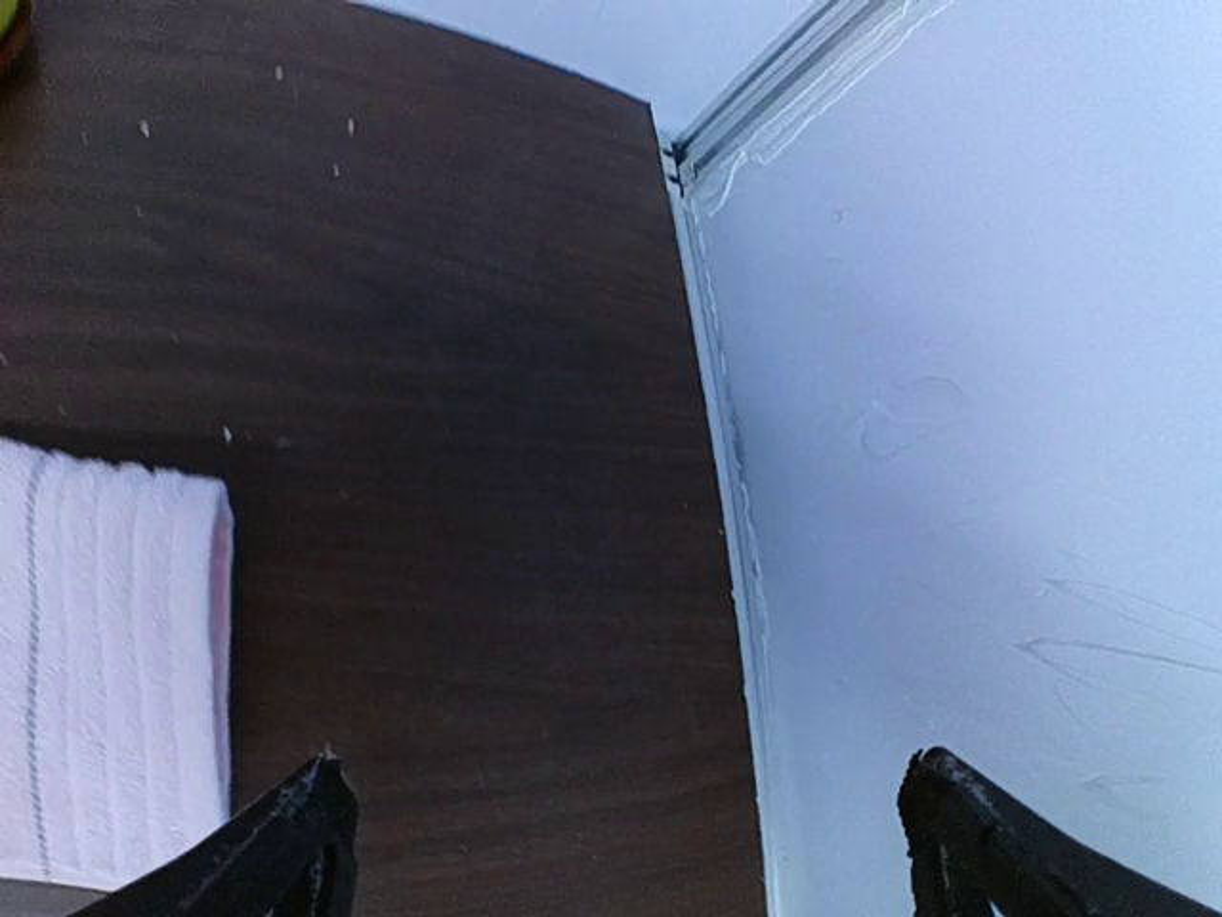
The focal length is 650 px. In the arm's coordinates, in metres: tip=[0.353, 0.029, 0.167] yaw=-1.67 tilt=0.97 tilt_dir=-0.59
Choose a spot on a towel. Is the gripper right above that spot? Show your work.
Towel: at (117, 554)
Where the gripper would land: (384, 745)
Gap right in the image ≈ -0.105 m
Gap up in the image ≈ 0.052 m
Image right, in the arm's axes = (cos(yaw), sin(yaw)) = (cos(-1.67), sin(-1.67)) = (-0.099, -0.995)
Image up, in the arm's axes = (-sin(yaw), cos(yaw)) = (0.995, -0.099)
Move = gap right × image right + gap up × image up = -0.105 × (-0.099, -0.995) + 0.052 × (0.995, -0.099) = (0.062, 0.099) m
New position = tip + move = (0.353, 0.029) + (0.062, 0.099) = (0.415, 0.128) m
Length of the move = √(0.062² + 0.099²) = 0.117 m
Lined up (within 0.02 m)? 0.117 ≥ 0.02, so no
